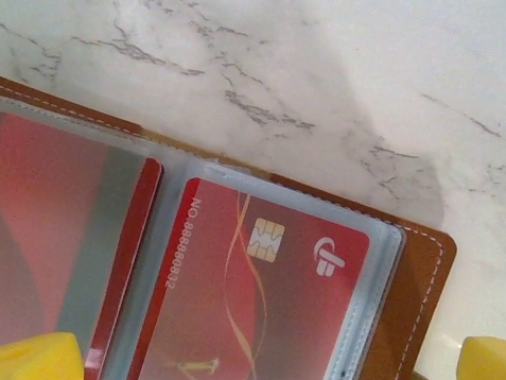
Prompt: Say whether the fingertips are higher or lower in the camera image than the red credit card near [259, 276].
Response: lower

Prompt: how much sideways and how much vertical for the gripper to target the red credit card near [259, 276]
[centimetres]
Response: 0.3 left, 0.2 up

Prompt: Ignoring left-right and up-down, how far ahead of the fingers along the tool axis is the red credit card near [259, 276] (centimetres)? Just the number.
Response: 2.7

